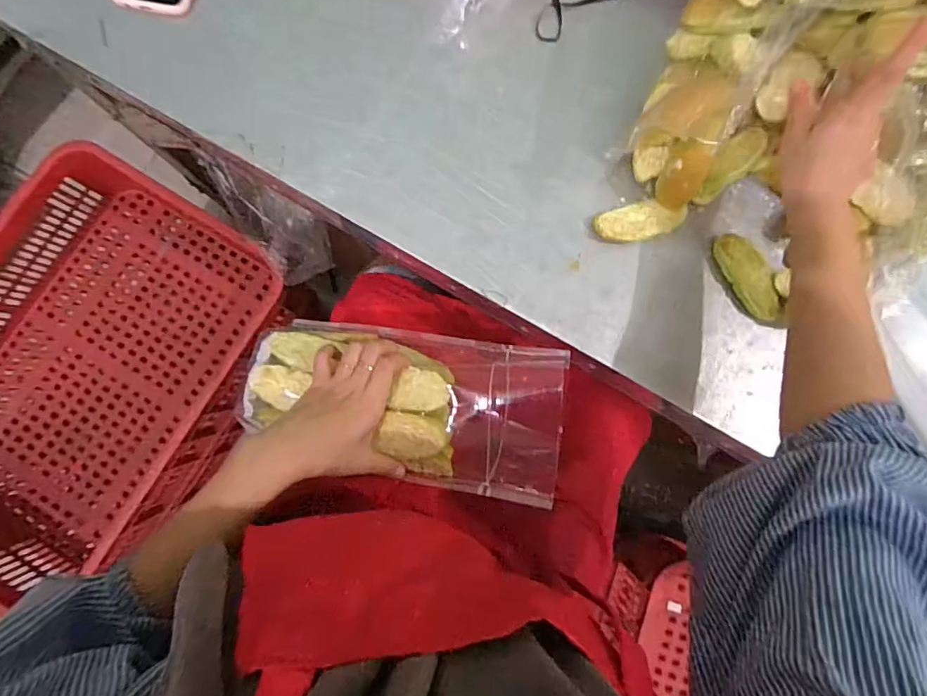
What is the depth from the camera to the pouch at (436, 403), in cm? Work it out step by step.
Edges: (242, 393), (561, 434)
Real span parallel to the image plane ≈ 30.2 cm
Span in pixels = √((561 - 242)² + (434 - 393)²) = 322 px
Focal length ≈ 510 px
Distance = focal length · real span / span in pixels = 510 · 30.2 / 322 = 47.8 cm
